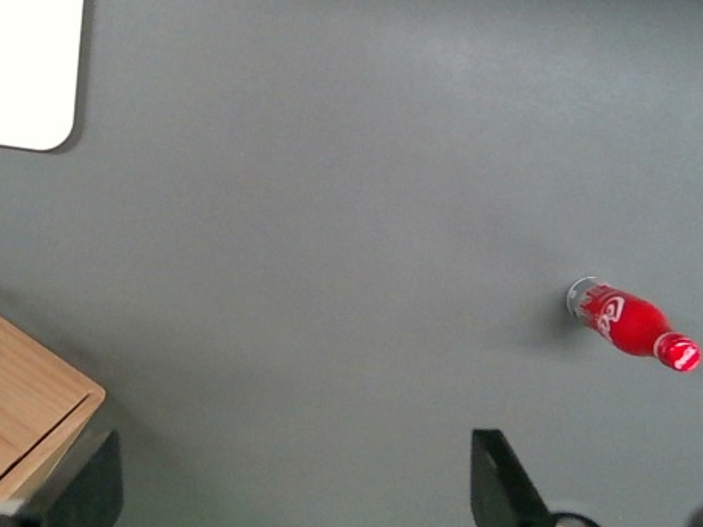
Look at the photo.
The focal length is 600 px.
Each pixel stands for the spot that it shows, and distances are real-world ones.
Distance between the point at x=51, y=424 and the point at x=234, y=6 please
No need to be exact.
0.44 m

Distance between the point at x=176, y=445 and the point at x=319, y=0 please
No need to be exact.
0.51 m

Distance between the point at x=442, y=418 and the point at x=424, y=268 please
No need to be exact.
0.17 m

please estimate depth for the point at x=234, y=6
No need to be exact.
0.59 m

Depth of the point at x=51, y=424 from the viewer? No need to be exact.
0.53 m

